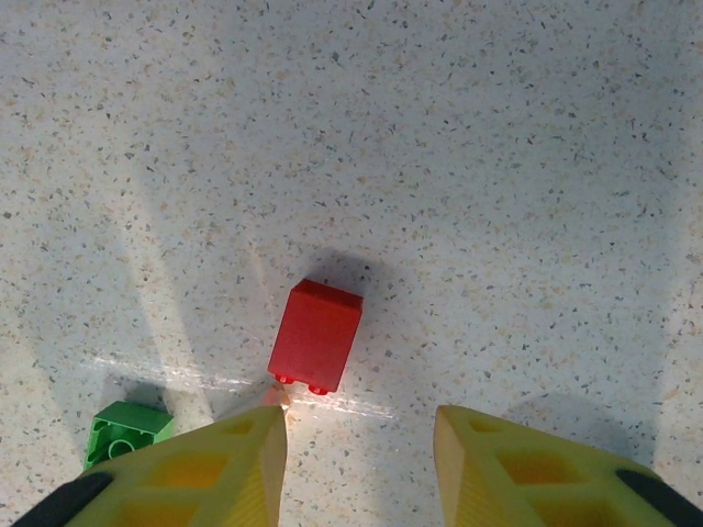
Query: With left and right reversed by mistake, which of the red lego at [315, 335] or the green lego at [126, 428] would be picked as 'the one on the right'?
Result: the green lego
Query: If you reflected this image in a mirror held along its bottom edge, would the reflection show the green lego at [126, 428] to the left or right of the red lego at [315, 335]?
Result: left
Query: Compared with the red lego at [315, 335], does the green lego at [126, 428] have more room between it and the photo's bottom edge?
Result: no
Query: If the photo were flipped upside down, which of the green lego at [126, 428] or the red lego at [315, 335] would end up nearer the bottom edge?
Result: the red lego
